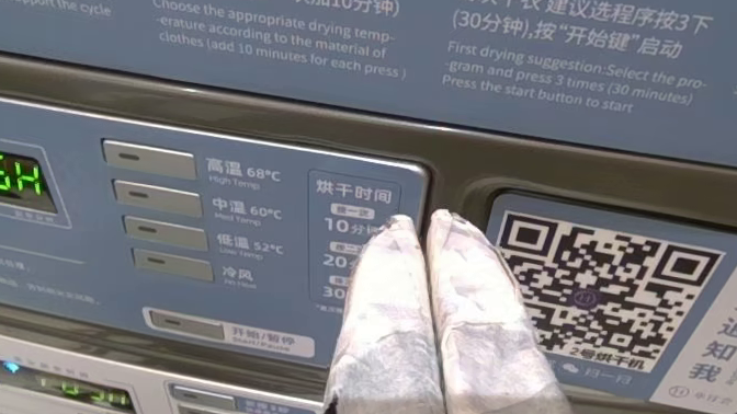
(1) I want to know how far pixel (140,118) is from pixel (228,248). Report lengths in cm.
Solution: 5.1 cm
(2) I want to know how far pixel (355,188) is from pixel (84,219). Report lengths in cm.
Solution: 9.2 cm
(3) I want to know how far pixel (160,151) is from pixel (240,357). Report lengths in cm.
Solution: 10.2 cm
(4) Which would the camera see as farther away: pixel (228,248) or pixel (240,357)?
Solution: Pixel (240,357)
